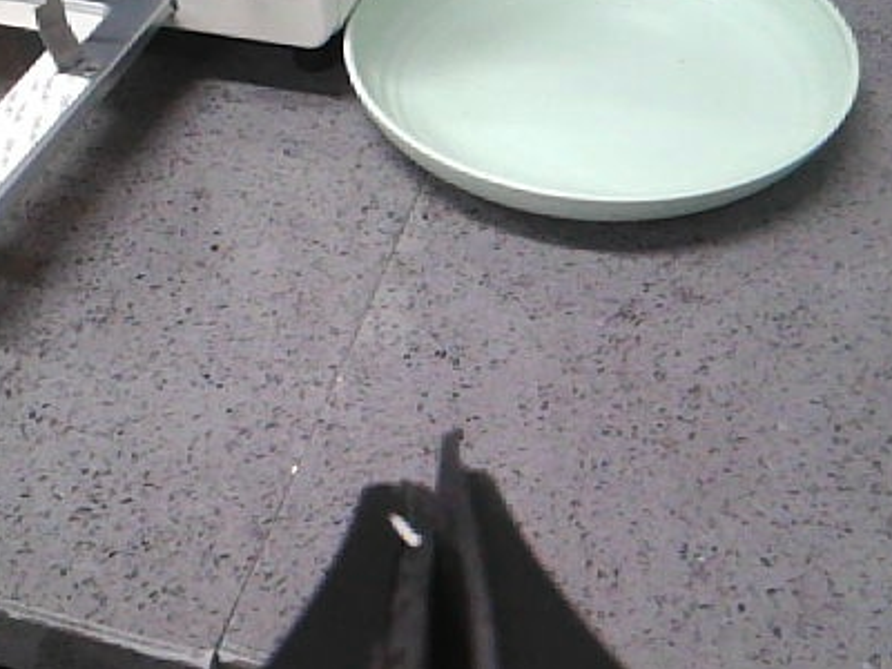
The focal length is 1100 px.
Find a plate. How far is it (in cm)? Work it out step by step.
Location: (567, 65)
Edge pixels: (348, 68), (857, 68)
Apparent span = 857 − 348 = 509 px
Real span ≈ 19.0 cm
Distance = focal length × real span / apparent span = 1100 × 19.0 / 509 = 41.1 cm
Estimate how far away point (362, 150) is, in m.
0.42
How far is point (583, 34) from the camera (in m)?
0.47
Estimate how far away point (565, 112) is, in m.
0.43
